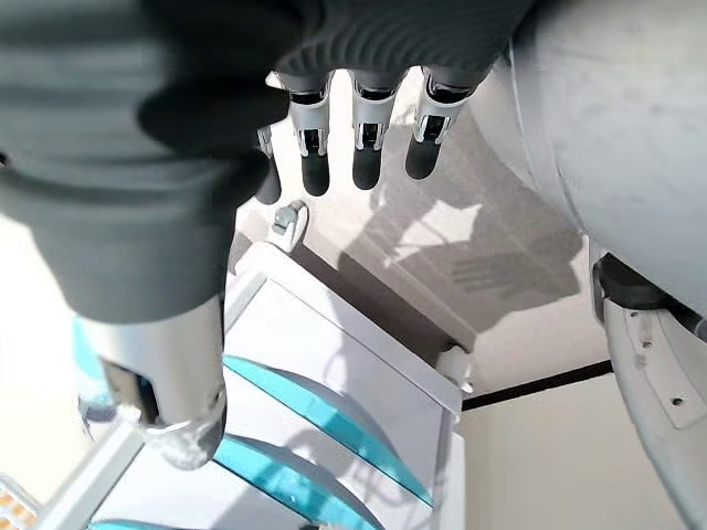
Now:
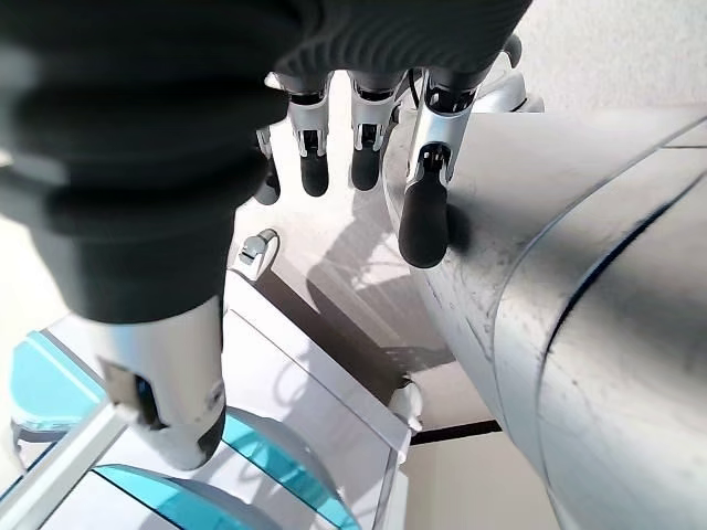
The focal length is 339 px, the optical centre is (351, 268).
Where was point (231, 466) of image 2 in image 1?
[291, 429]
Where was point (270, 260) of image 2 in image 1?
[301, 230]
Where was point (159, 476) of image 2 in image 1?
[225, 440]
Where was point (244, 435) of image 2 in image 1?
[300, 400]
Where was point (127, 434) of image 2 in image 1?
hidden
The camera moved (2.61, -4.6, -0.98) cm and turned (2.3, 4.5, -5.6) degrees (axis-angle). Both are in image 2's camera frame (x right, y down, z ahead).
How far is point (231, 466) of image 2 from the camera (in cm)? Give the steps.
In image 1: (291, 429)
Lens distortion: small
Without the rotation = (291, 429) rotated by (-2.3, -4.5, 5.6) degrees = (245, 441)
Parallax in y = 441 − 466 = -25 px
Pixels from centre = 441 − 268 = 173 px
Depth = (focal length × move down − pixels from centre × move ahead) ÷ parallax = (339 × (-4.6) − 173 × (-0.98)) ÷ (-25) = (-1559.4 − (-169.54)) ÷ (-25) = -1389.86 ÷ (-25) = 55.6 cm
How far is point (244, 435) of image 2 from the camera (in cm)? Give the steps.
In image 1: (300, 400)
Lens distortion: small
Without the rotation = (300, 400) rotated by (-2.3, -4.5, 5.6) degrees = (257, 411)
Parallax in y = 411 − 435 = -24 px
Pixels from centre = 411 − 268 = 143 px
Depth = (focal length × move down − pixels from centre × move ahead) ÷ parallax = (339 × (-4.6) − 143 × (-0.98)) ÷ (-24) = (-1559.4 − (-140.14)) ÷ (-24) = -1419.26 ÷ (-24) = 59.1 cm
